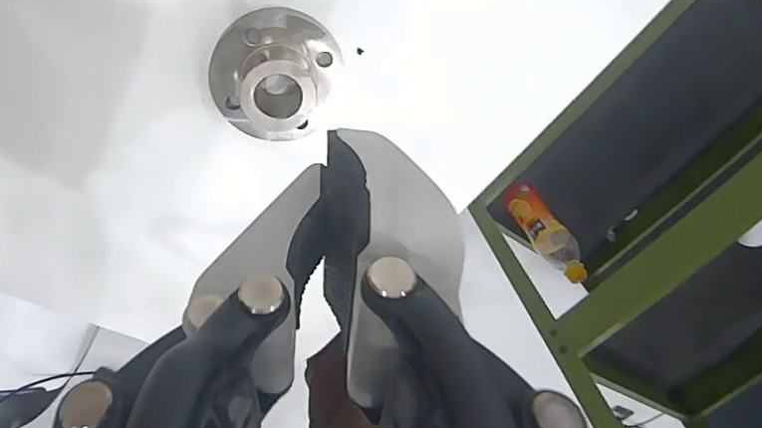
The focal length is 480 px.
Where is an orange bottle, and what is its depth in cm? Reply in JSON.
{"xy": [548, 233], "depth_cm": 82.2}
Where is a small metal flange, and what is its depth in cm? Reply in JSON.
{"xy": [273, 74], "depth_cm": 17.6}
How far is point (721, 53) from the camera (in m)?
0.797
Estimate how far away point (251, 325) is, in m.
0.082
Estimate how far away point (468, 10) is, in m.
0.192
